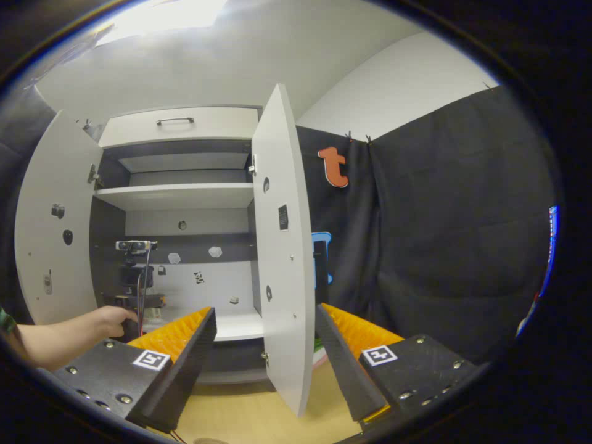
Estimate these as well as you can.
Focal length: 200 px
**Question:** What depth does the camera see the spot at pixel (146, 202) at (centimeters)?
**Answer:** 48.5 centimeters

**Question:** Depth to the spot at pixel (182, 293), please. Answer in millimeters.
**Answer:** 608 millimeters

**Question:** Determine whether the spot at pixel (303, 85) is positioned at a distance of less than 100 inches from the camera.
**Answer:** Yes

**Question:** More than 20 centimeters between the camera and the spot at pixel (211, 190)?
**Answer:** Yes

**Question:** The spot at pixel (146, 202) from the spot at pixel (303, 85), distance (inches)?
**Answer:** 85.9 inches

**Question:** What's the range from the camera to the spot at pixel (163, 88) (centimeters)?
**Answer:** 121.8 centimeters

